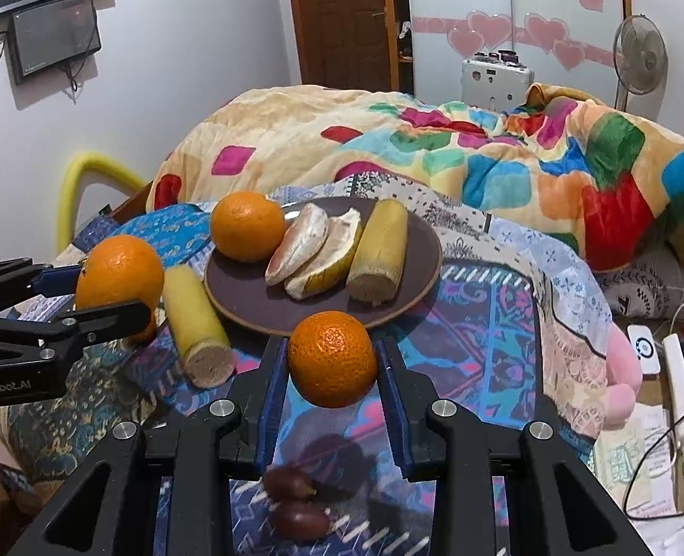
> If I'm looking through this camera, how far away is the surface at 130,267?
about 5.8 in
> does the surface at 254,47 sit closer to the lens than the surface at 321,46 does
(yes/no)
yes
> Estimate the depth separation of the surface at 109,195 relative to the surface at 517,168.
about 26.2 in
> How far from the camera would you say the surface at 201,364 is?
about 7.2 in
